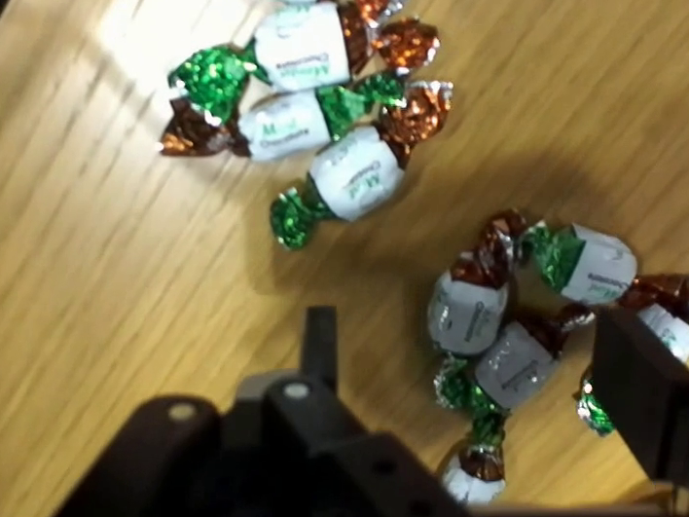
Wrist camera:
Tell me the distance between the camera and the point at column 211, row 106.
A) 0.092 metres
B) 0.179 metres
Answer: B)
Which one is closer to the lens, the point at column 376, row 479 or the point at column 511, row 358, in this image?
A) the point at column 511, row 358
B) the point at column 376, row 479
Answer: B)
What depth does the camera see the candies located at column 471, row 310 at?
A) 0.028 metres
B) 0.204 metres
C) 0.106 metres
D) 0.055 metres
Answer: B)
From the camera's viewpoint, is the point at column 362, row 478 closer in than the point at column 582, row 85?
A) No
B) Yes
Answer: B)
